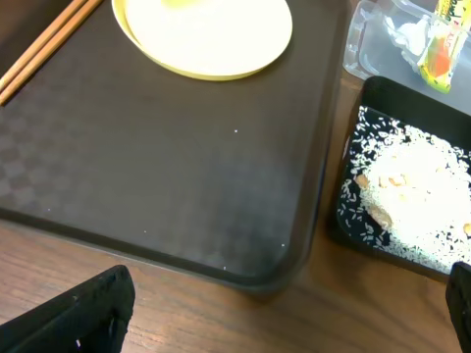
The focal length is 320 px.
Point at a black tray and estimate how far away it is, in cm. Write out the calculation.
Position in the image: (156, 163)
Endpoints: (12, 100), (326, 149)
Size in the image = √((326 − 12)² + (149 − 100)²) = 318 px
True size ≈ 28.1 cm
Depth = focal length × true size ÷ size in the image = 320 × 28.1 ÷ 318 = 28.3 cm
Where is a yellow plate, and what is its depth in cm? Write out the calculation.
Position in the image: (218, 50)
Endpoints: (130, 40), (289, 40)
Size in the image = 289 − 130 = 159 px
True size ≈ 16.8 cm
Depth = focal length × true size ÷ size in the image = 320 × 16.8 ÷ 159 = 33.8 cm
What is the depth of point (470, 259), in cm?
32.0
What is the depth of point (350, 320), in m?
0.269
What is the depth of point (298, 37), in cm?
38.3
